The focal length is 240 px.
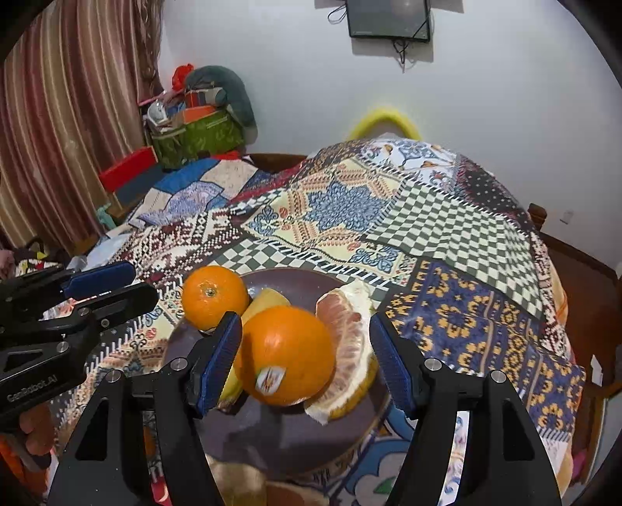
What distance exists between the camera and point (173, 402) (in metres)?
0.055

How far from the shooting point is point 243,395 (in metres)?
0.163

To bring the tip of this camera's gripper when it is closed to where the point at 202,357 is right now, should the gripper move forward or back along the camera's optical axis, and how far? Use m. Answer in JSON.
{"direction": "back", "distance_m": 0.051}

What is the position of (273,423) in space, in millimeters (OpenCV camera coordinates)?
(-23, 121, 146)

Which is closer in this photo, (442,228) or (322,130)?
(442,228)

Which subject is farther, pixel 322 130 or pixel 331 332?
pixel 322 130

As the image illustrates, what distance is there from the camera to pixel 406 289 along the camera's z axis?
22.0cm

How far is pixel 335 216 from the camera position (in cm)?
34.1

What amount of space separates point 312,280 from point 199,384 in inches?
6.60

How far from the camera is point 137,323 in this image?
0.703ft

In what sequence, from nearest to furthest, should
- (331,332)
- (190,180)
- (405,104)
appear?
(331,332) → (190,180) → (405,104)

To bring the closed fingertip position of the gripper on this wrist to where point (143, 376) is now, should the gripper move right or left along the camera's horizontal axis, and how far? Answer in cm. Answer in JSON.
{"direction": "left", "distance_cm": 6.0}

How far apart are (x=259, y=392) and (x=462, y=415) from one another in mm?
152

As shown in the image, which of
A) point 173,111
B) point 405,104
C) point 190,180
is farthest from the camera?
point 173,111

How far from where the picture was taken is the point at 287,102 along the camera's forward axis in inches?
48.56

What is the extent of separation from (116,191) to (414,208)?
3.504 feet

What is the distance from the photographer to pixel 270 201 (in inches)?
14.02

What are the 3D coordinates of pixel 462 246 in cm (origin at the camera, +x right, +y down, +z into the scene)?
(20.5, -1.6, 26.3)

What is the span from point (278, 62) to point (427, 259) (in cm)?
141.8

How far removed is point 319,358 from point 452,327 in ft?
0.425

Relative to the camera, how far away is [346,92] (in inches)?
41.39

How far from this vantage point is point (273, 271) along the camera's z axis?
0.792 feet

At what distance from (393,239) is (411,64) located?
111.0 centimetres

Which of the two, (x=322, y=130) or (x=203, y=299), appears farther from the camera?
(x=322, y=130)

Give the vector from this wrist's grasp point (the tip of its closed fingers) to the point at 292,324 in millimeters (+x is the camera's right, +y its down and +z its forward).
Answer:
(-8, 0, 3)

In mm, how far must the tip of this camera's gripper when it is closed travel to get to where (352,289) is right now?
80

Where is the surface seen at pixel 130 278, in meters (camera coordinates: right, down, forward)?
(-0.125, 0.015, 0.140)
